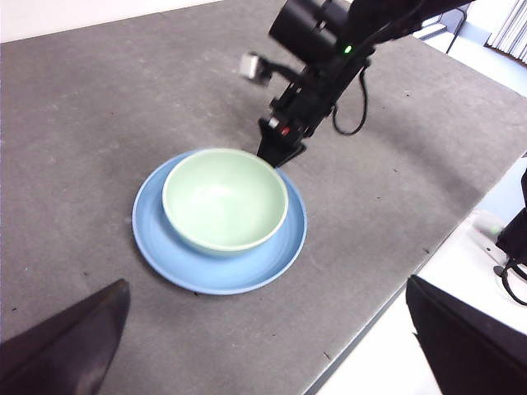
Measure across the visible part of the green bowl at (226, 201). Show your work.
Real span ≈ 14.4 cm
Opposite edges: (173, 226), (277, 173)
Apparent span = √((277 − 173)² + (226 − 173)²) = 117 px
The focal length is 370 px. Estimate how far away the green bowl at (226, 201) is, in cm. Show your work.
Distance = focal length × real span / apparent span = 370 × 14.4 / 117 = 45.5 cm
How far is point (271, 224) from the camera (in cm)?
45.3
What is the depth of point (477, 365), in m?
0.086
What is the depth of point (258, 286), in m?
0.418
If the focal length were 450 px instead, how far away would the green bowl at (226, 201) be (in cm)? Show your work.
Distance = focal length × real span / apparent span = 450 × 14.4 / 117 = 55.4 cm
